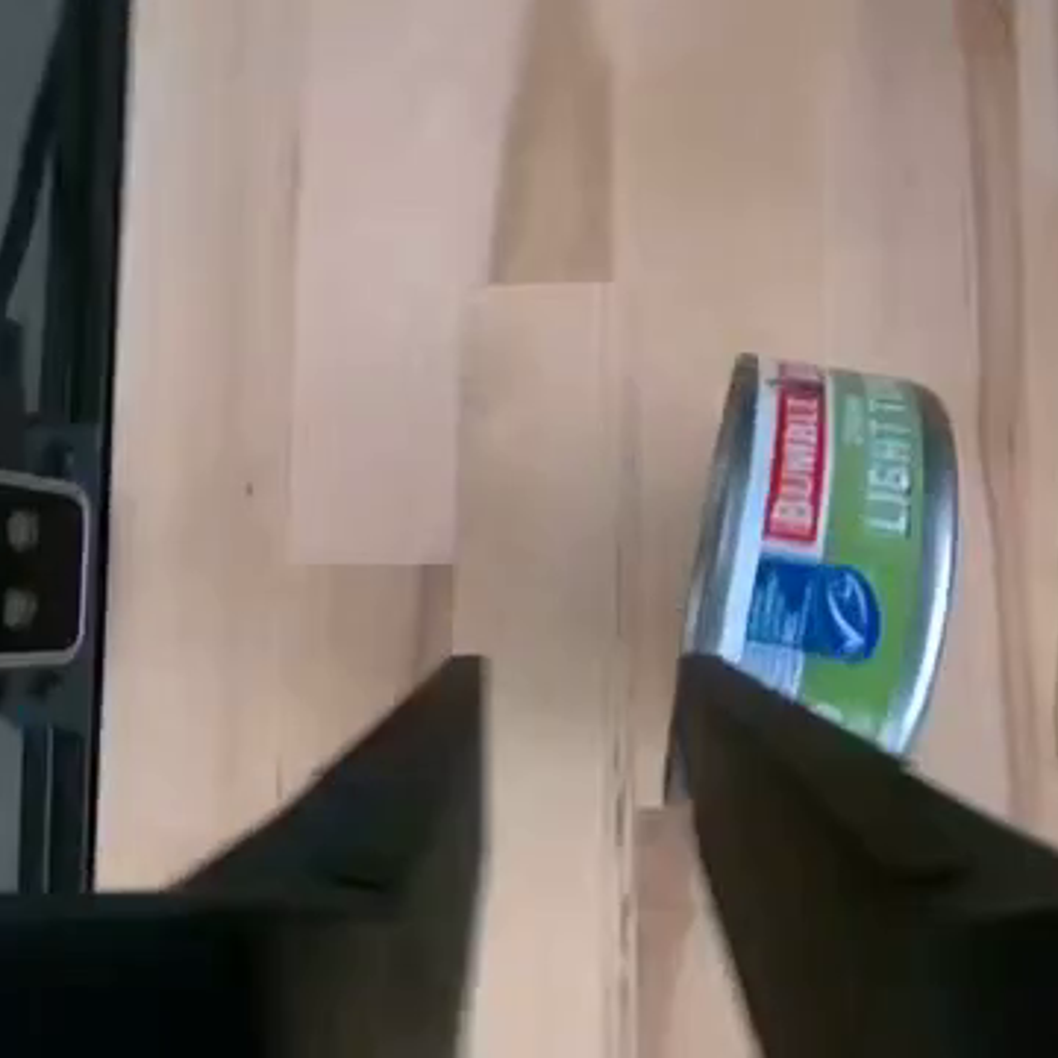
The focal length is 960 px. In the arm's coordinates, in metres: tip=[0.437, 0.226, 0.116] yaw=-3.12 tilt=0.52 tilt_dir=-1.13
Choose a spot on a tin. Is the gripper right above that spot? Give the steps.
Tin: at (818, 612)
Spot straight below the gripper: (663, 665)
Error right in the picture ≈ 0.026 m
Error up in the picture ≈ 0.009 m
Picture right, in the arm's axes = (cos(yaw), sin(yaw)) = (cos(-3.12), sin(-3.12)) = (-1.000, -0.022)
Picture up, in the arm's axes = (-sin(yaw), cos(yaw)) = (0.022, -1.000)
Move = error right * picture right + error up * picture up = 0.026 * (-1.000, -0.022) + 0.009 * (0.022, -1.000) = (-0.026, -0.010) m
Goal = tip + move = (0.437, 0.226) + (-0.026, -0.010) = (0.411, 0.216) m
Length of the move = sqrt((-0.026)^2 + (-0.010)^2) = 0.028 m
Lined up (within 0.02 m)? 0.028 >= 0.02, so no
